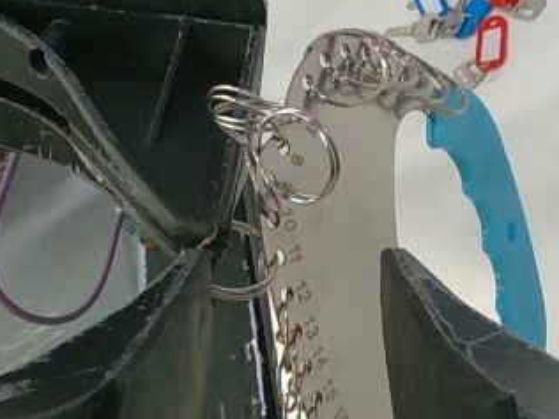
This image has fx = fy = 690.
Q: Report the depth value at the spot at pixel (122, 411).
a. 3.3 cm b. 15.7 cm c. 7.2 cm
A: c
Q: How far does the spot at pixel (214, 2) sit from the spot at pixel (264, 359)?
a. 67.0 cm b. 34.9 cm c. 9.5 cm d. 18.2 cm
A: b
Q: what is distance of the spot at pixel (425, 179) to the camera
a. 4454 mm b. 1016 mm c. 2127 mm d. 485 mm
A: d
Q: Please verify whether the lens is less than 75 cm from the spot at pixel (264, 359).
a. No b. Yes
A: b
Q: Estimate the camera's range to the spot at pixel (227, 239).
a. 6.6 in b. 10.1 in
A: a
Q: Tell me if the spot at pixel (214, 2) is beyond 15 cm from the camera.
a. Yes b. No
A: a
